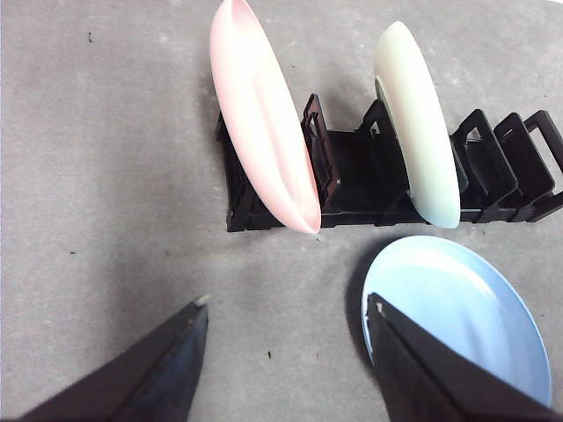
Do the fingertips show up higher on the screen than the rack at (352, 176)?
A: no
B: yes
A
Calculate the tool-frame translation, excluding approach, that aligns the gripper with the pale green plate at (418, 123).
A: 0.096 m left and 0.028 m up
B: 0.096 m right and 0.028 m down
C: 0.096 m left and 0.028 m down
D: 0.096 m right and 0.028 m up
D
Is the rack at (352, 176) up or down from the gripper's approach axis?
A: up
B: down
B
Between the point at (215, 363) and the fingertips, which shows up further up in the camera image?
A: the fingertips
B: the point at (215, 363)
A
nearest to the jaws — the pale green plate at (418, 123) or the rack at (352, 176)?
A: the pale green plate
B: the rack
A
